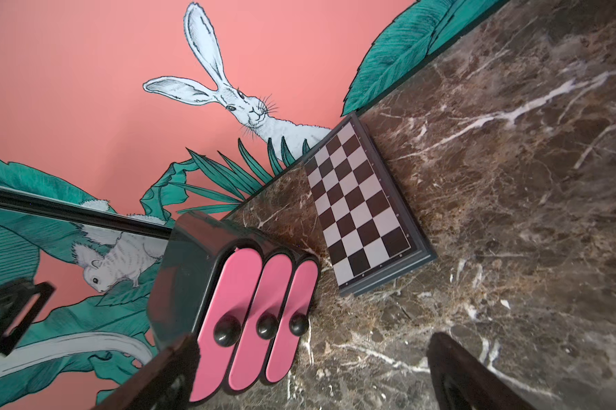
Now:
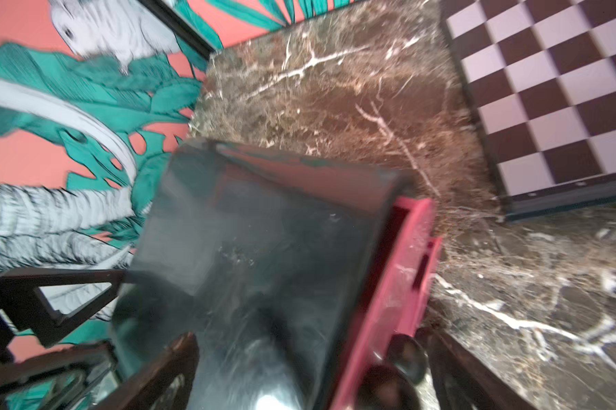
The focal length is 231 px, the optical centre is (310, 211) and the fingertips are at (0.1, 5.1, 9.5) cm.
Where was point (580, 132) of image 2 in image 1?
[360, 244]
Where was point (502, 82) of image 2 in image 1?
[330, 215]
